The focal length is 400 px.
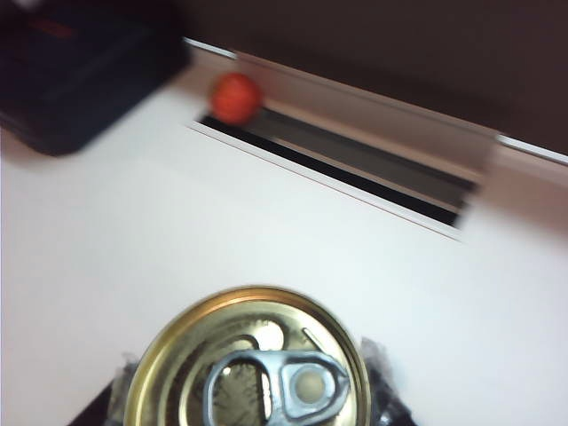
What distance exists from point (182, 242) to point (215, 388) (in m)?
0.375

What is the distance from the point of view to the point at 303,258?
16.82 inches

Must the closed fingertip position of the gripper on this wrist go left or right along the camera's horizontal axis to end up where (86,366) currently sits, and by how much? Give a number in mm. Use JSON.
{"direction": "left", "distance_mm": 182}

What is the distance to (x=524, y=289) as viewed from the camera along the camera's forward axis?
38.2 cm

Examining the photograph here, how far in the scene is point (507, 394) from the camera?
33.2 cm

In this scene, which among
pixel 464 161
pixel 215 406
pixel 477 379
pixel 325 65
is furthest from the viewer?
pixel 325 65

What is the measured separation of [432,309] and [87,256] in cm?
37.3

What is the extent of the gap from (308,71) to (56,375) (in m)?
0.464

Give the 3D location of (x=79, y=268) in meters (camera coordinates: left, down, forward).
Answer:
(0.233, 0.063, 0.450)

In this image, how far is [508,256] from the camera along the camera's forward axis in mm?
404

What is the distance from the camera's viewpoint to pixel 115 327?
0.403 metres

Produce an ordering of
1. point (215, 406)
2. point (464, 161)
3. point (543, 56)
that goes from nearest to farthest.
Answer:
point (215, 406) → point (543, 56) → point (464, 161)

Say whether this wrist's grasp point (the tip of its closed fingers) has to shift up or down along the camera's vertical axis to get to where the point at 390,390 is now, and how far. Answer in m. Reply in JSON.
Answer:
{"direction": "down", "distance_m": 0.114}

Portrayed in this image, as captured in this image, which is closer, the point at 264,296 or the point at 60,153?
the point at 264,296

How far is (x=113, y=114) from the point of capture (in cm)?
55.4

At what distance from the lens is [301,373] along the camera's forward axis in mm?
93

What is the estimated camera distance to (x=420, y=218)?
0.441 m

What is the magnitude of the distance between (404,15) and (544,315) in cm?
32.0

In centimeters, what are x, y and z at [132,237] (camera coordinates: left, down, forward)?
(18.1, 3.0, 46.9)

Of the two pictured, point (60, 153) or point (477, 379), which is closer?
point (477, 379)

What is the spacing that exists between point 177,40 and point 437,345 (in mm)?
526

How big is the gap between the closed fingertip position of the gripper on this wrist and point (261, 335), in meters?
0.008

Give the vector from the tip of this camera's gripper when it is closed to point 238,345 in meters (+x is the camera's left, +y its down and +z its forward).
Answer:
(0.004, -0.004, 0.004)

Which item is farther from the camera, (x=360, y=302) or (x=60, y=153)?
(x=60, y=153)

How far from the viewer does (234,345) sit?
0.100 metres

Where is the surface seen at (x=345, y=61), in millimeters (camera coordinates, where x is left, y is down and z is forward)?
(-71, -189, 510)

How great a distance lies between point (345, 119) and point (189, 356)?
468 mm
